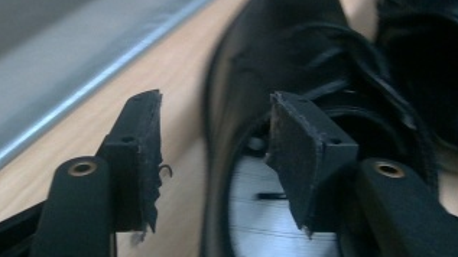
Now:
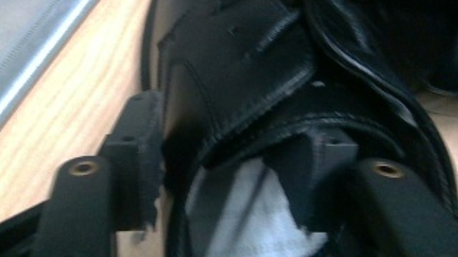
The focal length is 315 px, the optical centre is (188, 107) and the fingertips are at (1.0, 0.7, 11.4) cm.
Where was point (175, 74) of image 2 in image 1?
[244, 79]
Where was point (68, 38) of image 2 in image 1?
[136, 59]
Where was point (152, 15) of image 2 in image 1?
[224, 42]
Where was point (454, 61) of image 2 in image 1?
out of view
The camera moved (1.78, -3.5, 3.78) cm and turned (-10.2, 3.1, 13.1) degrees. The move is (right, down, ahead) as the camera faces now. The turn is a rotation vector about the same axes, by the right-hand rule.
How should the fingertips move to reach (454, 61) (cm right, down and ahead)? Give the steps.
In image 1: out of view, so can't triangulate
Depth by eye ≈ 13.0 cm
Right of the camera = (x - centre x) * depth / focal length = (454 - 188) * 13.0 / 315 = 11.0 cm
Down from the camera = (y - centre y) * depth / focal length = (61 - 107) * 13.0 / 315 = -1.9 cm
Offset = (right, down, depth) - fingertips = (11.0, -1.9, 13.0) - (1.0, 0.7, 11.4) = (10.0, -2.6, 1.6) cm
If I closed now, would that point be between the fingertips? no
